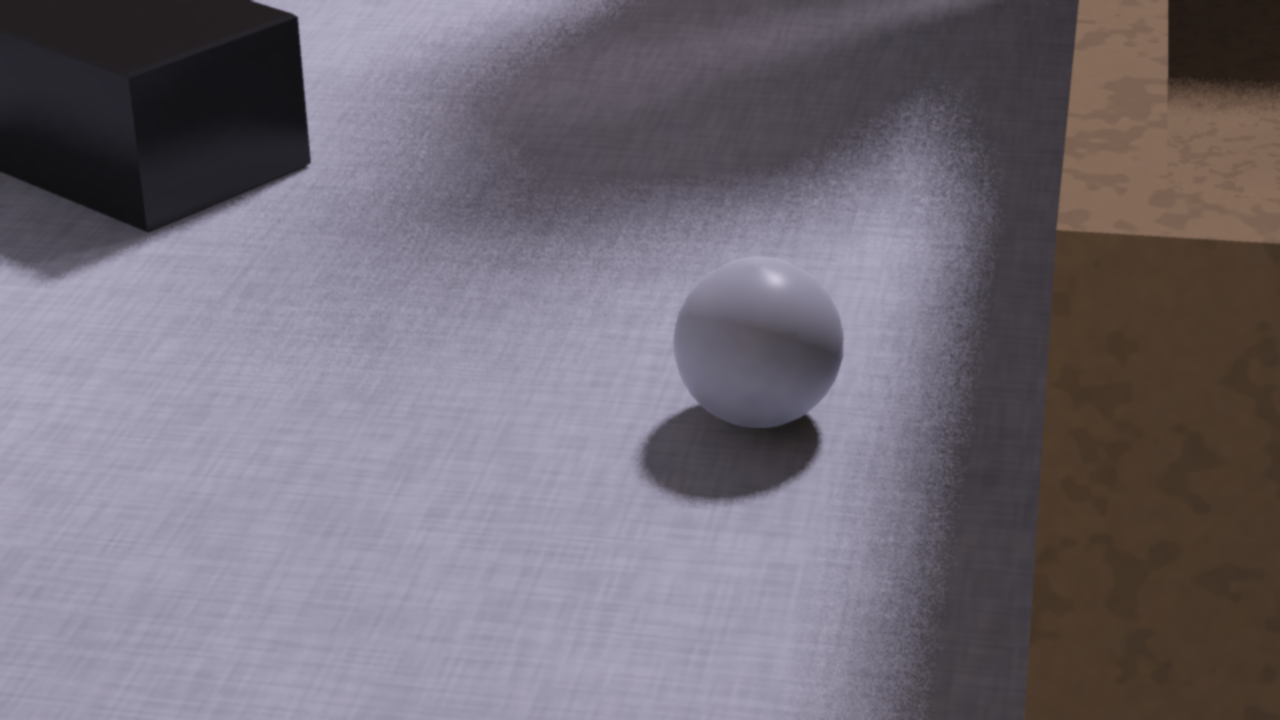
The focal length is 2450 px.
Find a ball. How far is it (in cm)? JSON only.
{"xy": [758, 342], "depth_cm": 35.2}
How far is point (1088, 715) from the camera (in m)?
0.160
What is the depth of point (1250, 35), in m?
0.502
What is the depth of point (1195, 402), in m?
0.148
